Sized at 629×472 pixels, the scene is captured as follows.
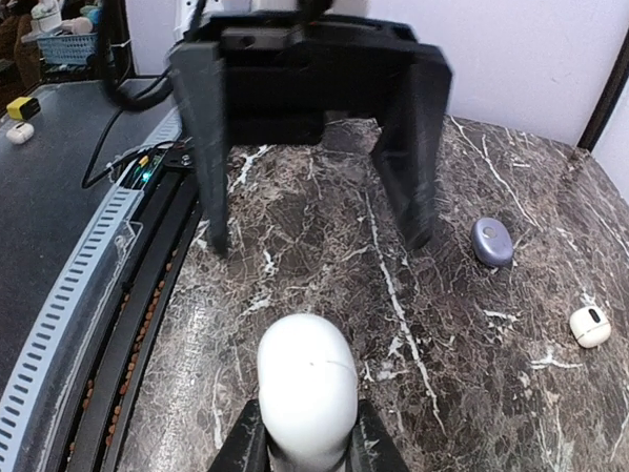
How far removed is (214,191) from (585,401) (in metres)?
0.372

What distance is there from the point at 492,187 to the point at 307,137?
385mm

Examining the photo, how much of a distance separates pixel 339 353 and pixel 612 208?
2.150 feet

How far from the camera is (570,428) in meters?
0.239

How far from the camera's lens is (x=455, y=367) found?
0.283 m

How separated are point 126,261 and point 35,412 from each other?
173mm

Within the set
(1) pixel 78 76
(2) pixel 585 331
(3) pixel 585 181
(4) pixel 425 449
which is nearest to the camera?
(4) pixel 425 449

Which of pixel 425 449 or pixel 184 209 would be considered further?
pixel 184 209

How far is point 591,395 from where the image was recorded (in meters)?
0.260

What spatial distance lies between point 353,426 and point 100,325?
0.281 m

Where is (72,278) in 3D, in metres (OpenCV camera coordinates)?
(-0.240, 0.042, 0.300)

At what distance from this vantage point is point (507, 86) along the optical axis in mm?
607

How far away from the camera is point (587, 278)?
36.5 centimetres

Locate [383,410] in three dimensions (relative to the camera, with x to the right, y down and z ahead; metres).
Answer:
(0.054, 0.135, 0.255)

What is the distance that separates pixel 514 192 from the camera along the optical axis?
1.527ft

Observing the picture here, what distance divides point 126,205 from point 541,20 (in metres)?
0.748

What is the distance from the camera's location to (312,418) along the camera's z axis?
2.80 inches

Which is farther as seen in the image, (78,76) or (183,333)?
(78,76)

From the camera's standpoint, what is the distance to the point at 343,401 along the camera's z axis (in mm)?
75

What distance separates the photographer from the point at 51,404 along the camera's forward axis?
21.5cm

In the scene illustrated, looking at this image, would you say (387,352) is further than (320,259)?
No

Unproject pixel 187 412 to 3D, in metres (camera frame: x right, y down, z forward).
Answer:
(-0.095, 0.133, 0.238)

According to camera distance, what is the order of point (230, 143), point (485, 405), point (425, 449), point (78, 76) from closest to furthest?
point (230, 143)
point (425, 449)
point (485, 405)
point (78, 76)
